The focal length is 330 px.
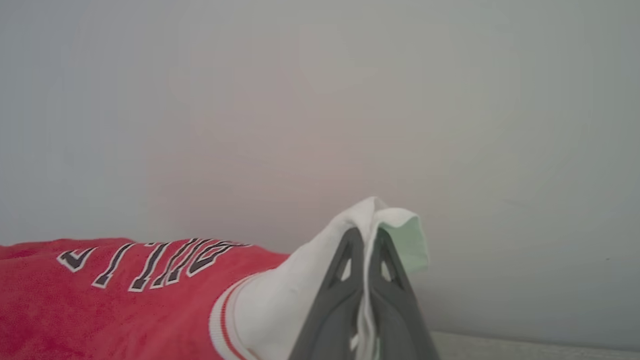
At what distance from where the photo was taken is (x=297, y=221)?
340mm

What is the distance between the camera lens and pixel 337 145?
11.12 inches

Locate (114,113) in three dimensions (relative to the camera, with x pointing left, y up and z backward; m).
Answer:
(0.195, 0.064, -0.342)

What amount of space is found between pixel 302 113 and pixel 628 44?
0.232 meters

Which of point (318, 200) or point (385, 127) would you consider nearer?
point (385, 127)

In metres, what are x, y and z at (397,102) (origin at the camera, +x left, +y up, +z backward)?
(-0.059, 0.059, -0.249)

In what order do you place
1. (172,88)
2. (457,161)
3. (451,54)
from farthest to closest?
(172,88)
(457,161)
(451,54)

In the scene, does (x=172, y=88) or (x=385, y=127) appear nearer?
(x=385, y=127)

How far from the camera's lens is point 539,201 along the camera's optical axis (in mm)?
260

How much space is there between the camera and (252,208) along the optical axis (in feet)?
1.134

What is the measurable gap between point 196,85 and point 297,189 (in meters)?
0.124

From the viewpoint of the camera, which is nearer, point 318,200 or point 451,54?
point 451,54

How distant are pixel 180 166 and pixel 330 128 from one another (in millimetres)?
159

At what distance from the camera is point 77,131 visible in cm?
37.0

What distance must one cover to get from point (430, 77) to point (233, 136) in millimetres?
174

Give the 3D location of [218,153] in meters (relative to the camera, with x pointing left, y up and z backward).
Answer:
(0.092, 0.025, -0.320)

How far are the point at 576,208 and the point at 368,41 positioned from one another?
8.61 inches

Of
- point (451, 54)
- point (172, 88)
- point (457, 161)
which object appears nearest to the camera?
point (451, 54)

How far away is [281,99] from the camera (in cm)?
27.3

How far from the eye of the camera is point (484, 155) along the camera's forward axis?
252mm

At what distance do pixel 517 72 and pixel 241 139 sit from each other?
22.6cm

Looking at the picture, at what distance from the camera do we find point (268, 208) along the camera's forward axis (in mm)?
341

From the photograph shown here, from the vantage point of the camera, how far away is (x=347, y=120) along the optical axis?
0.268 m
